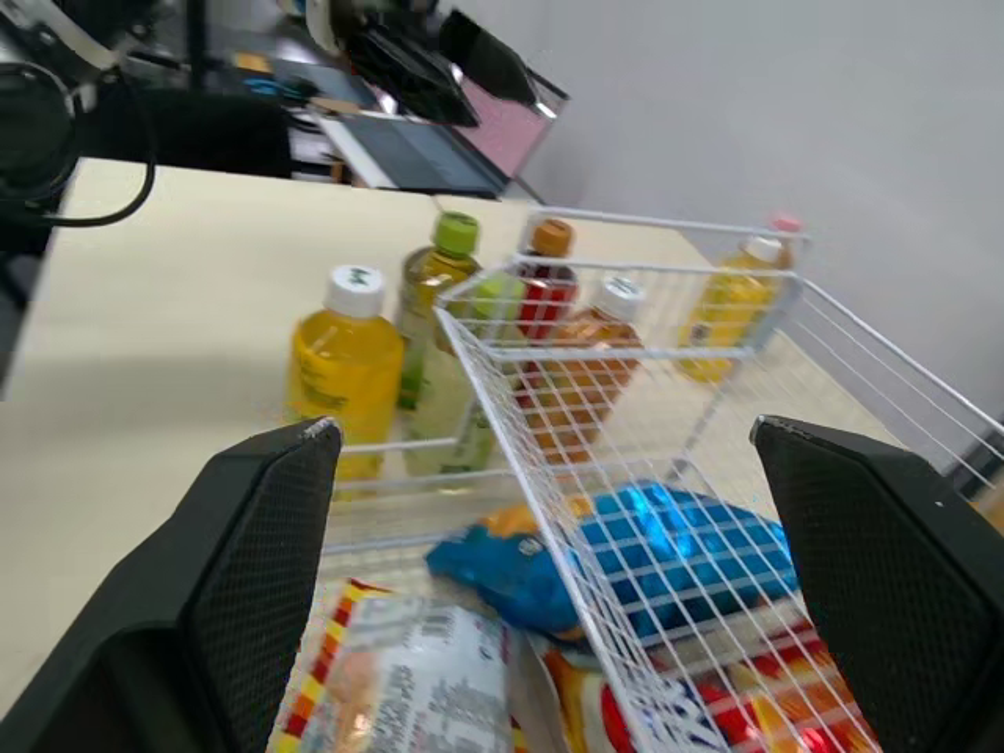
the white cap near (353,294) range from camera: 12.2 inches
grip width for the white cap near (353,294): 1.1 inches
